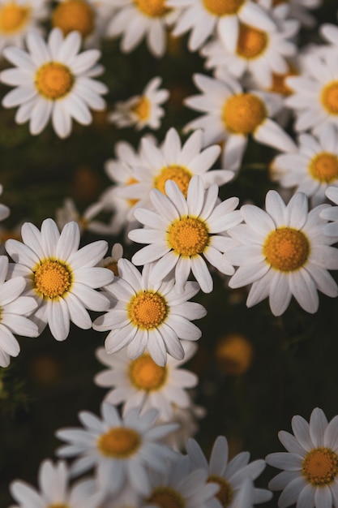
width of the yellow pollen disc @ x=286, y=249 in scene - 0.6 inches
the small daisy @ x=117, y=447 width across - 1.3 inches
less depth (the yellow pollen disc @ x=286, y=249 vs the small daisy @ x=117, y=447) - the small daisy
